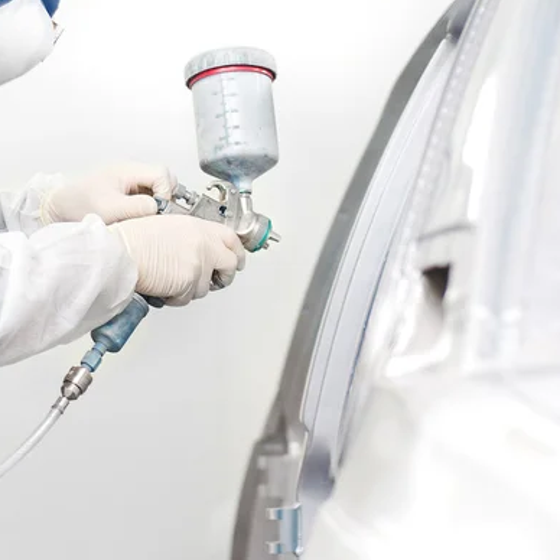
### So how far away from us is the air hose in this picture? I need it in centimetres.
About 118cm

